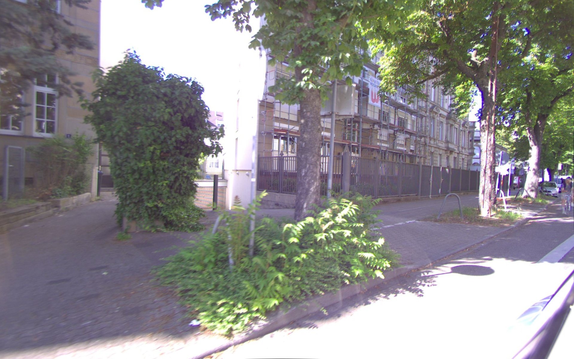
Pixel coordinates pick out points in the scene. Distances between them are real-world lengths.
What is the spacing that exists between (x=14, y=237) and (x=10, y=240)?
0.23 m

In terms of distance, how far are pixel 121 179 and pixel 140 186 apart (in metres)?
0.35

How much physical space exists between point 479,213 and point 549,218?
3841 mm

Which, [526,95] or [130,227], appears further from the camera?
[526,95]

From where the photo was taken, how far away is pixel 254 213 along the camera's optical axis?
363 inches

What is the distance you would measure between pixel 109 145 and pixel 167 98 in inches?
56.1

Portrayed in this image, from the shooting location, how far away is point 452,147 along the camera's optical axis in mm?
37081

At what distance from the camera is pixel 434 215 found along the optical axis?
1049cm

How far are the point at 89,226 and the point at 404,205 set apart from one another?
38.2 feet

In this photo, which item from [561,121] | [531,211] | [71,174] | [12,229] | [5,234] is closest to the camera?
[5,234]

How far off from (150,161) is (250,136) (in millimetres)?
11727

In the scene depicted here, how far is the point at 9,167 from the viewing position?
7.34 meters

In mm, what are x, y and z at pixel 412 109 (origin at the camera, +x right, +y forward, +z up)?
(12228, 28029, 6084)

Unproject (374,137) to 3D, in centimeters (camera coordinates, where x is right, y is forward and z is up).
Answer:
(752, 2445, 307)

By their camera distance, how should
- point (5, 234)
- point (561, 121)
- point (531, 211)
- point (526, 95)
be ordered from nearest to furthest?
point (5, 234) → point (531, 211) → point (526, 95) → point (561, 121)

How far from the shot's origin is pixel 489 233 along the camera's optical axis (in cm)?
812

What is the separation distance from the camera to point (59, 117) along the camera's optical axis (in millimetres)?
9992

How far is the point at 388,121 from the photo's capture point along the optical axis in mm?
23957

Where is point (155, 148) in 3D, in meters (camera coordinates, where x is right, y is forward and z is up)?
(-2.49, 5.79, 0.51)

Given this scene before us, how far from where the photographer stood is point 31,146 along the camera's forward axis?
8.36 metres

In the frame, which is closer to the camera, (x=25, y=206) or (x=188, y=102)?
(x=188, y=102)

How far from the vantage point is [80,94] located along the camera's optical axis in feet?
19.8
